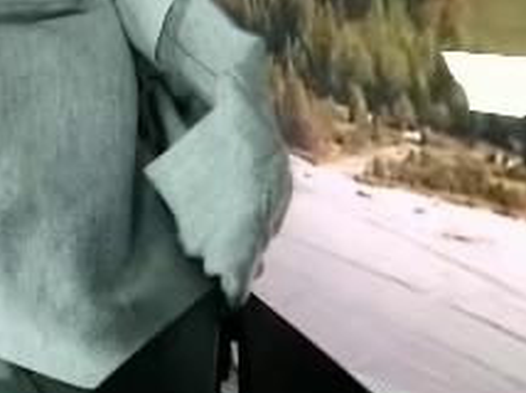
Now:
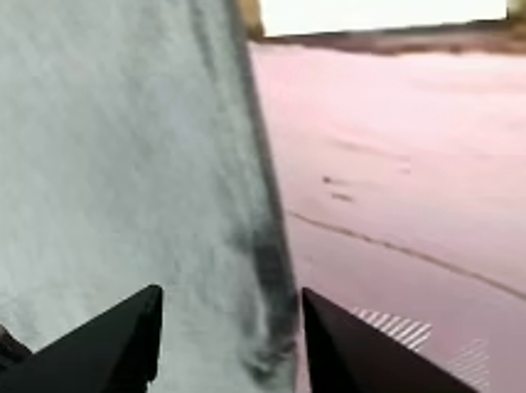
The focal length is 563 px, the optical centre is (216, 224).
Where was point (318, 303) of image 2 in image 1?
on the gripper
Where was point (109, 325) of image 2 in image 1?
on the gripper
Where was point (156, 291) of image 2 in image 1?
on the gripper
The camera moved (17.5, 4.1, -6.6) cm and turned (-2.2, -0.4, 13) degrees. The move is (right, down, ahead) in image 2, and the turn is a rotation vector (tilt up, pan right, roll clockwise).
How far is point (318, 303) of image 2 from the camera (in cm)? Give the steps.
Match in image 1: it moves with the camera, so can't triangulate
Depth ≈ 14.9 cm
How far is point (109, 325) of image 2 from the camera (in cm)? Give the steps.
Match in image 1: it moves with the camera, so can't triangulate
Depth ≈ 13.2 cm
